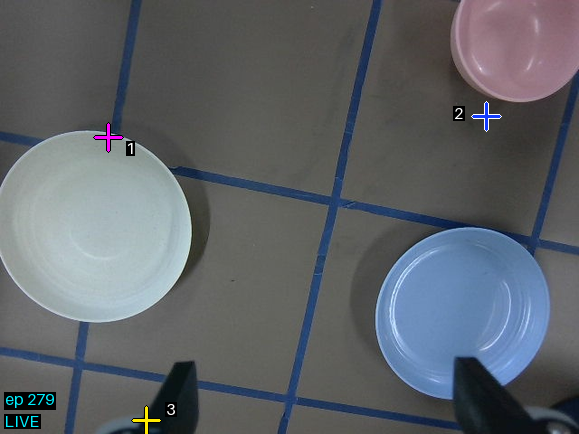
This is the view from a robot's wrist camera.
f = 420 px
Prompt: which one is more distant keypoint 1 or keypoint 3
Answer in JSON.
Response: {"estimate": "keypoint 1"}

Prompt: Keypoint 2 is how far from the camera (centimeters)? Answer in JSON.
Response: {"estimate_cm": 46.7}

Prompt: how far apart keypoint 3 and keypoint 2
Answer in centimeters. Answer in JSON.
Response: {"estimate_cm": 46.6}

